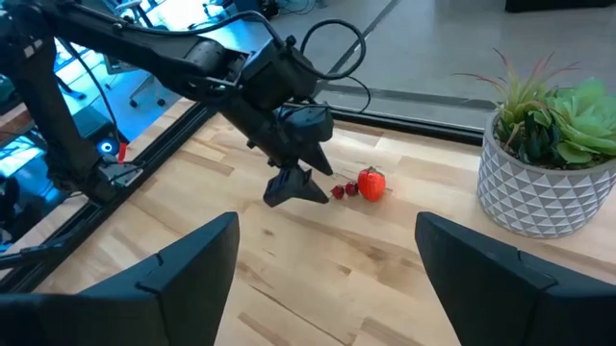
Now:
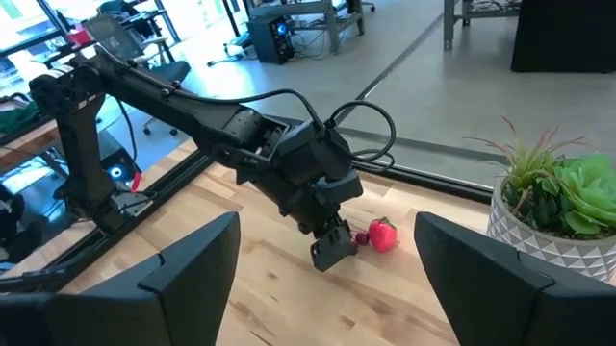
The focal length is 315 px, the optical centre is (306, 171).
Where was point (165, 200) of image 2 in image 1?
[155, 168]
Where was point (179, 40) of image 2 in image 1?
[155, 4]
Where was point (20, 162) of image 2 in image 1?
[5, 143]
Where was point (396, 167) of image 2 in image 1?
[385, 115]
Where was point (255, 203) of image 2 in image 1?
[246, 163]
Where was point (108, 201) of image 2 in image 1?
[96, 172]
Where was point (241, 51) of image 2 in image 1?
[222, 11]
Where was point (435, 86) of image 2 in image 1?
[427, 34]
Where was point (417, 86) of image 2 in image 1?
[408, 35]
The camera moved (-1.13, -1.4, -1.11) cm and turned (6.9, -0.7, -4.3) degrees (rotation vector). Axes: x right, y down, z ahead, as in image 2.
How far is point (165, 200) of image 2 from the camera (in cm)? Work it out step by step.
Same point in image 1: (155, 168)
Lens distortion: small
Corrected for the turn = (155, 168) rotated by (-6.9, 0.7, 4.3) degrees = (158, 195)
Shift in x = 158 - 165 = -7 px, too small to triangulate
Depth by eye ≈ 73.9 cm
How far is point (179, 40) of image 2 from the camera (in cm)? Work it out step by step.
Same point in image 1: (155, 4)
Lens distortion: small
Corrected for the turn = (155, 4) rotated by (-6.9, 0.7, 4.3) degrees = (179, 41)
Shift in y = 41 - 40 = 1 px, too small to triangulate
Depth by eye ≈ 471.4 cm
